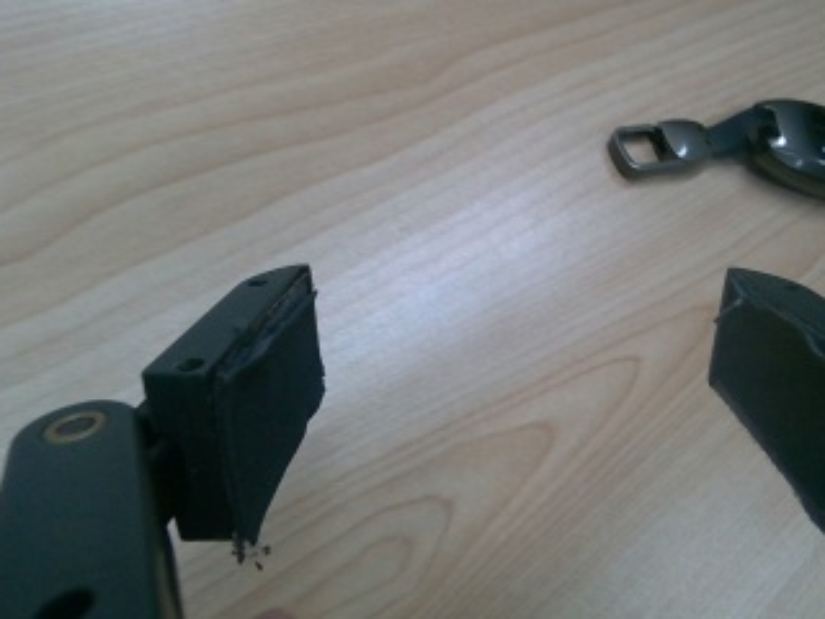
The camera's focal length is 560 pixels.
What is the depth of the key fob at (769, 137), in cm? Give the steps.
Physical size ~ 3.3 cm
Opposite edges: (766, 175), (774, 98)
Size in pixels = sqrt((774 - 766)**2 + (175 - 98)**2) = 77 px
Depth = focal length * physical size / size in pixels = 560 * 3.3 / 77 = 24.0 cm
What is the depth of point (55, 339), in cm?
13.4
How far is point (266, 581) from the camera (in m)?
0.128
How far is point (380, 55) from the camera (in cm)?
19.8
